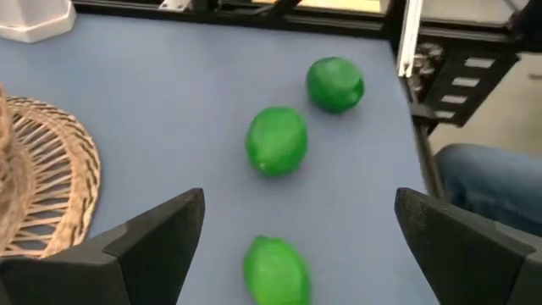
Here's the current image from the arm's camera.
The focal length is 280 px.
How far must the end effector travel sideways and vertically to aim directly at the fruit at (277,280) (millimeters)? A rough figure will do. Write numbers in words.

seven millimetres to the left, one hundred one millimetres down

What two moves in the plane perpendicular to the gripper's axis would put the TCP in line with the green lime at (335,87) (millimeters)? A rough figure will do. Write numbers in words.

sixty-eight millimetres to the right, seventeen millimetres up

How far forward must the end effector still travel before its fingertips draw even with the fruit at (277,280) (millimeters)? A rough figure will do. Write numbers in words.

sixty-two millimetres

